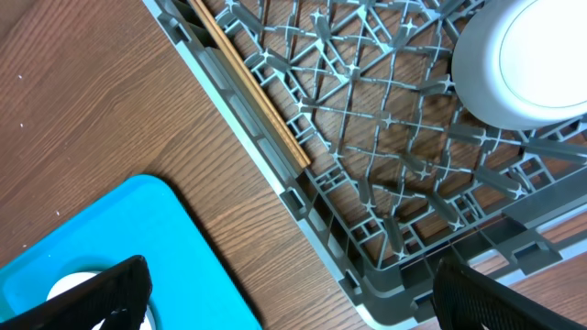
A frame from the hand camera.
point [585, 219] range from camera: 304 mm
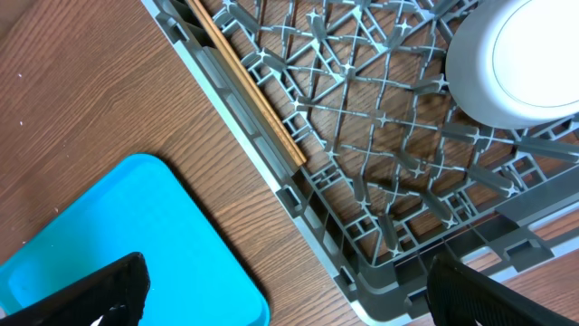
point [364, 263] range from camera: 355 mm
